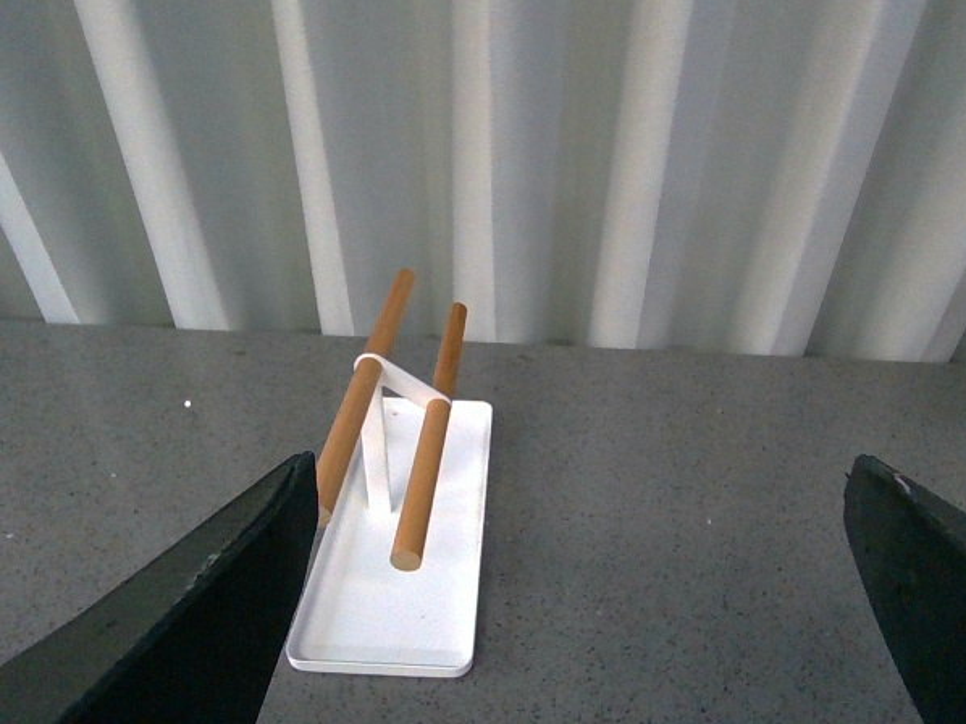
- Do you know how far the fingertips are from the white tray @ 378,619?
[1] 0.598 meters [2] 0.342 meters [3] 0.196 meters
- [2]
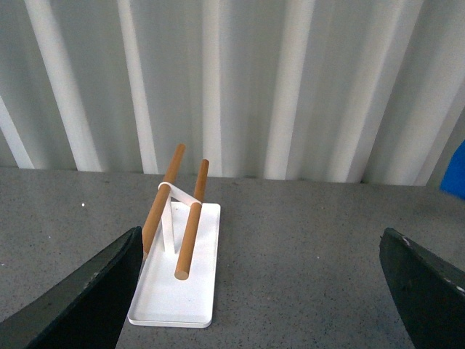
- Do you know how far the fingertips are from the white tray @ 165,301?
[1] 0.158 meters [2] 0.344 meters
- [2]
